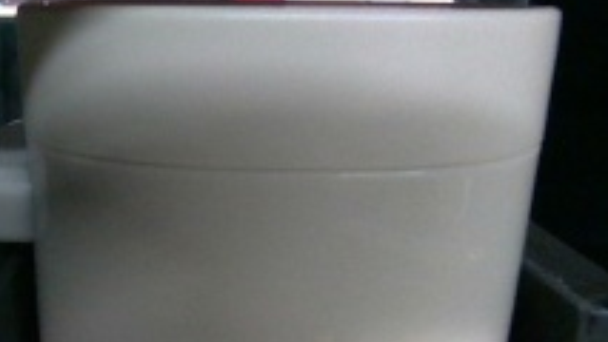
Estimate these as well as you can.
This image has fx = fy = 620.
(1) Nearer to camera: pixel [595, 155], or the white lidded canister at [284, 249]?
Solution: The white lidded canister at [284, 249].
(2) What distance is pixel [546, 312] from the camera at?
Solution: 8.2 cm.
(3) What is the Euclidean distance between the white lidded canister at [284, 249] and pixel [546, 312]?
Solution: 3.9 cm.
